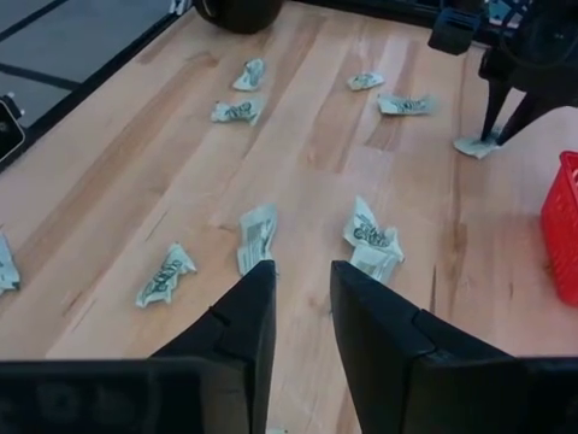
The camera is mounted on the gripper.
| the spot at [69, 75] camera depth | 178.6 cm. |
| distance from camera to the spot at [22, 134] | 33.4 cm. |
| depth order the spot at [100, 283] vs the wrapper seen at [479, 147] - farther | The wrapper seen at [479, 147]. |
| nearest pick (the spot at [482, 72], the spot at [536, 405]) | The spot at [536, 405]. |
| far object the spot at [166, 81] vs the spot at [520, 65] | The spot at [166, 81]. |
